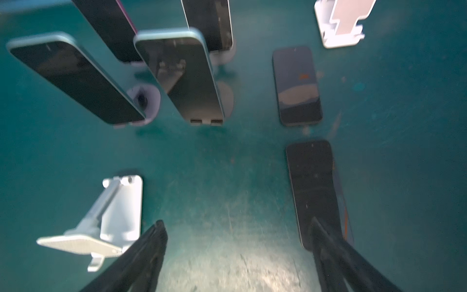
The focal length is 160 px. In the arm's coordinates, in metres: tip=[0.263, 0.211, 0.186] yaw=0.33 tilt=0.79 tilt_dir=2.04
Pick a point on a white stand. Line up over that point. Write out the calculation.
White stand: pixel (115, 210)
Going straight down, the gripper lands at: (247, 204)
Error right in the image ~ -0.222 m
Error up in the image ~ -0.010 m
Image right, in the arm's axes = (cos(yaw), sin(yaw)) = (cos(0.33), sin(0.33)) = (0.946, 0.324)
Image up, in the arm's axes = (-sin(yaw), cos(yaw)) = (-0.324, 0.946)
Move = error right * image right + error up * image up = -0.222 * (0.946, 0.324) + (-0.010) * (-0.324, 0.946) = (-0.207, -0.081) m
Target = tip + move = (0.263, 0.211) + (-0.207, -0.081) = (0.056, 0.130) m
Distance to move = sqrt((-0.207)**2 + (-0.081)**2) = 0.222 m
Already lined up (within 0.02 m)? 0.222 >= 0.02, so no
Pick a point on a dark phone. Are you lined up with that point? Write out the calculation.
Dark phone: pixel (104, 13)
Going straight down, the gripper lands at: (247, 204)
Error right in the image ~ -0.217 m
Error up in the image ~ 0.272 m
Image right, in the arm's axes = (cos(yaw), sin(yaw)) = (cos(0.33), sin(0.33)) = (0.946, 0.324)
Image up, in the arm's axes = (-sin(yaw), cos(yaw)) = (-0.324, 0.946)
Move = error right * image right + error up * image up = -0.217 * (0.946, 0.324) + 0.272 * (-0.324, 0.946) = (-0.293, 0.187) m
Target = tip + move = (0.263, 0.211) + (-0.293, 0.187) = (-0.030, 0.398) m
Distance to move = sqrt((-0.293)**2 + 0.187**2) = 0.348 m
Lined up (within 0.02 m)? 0.348 >= 0.02, so no
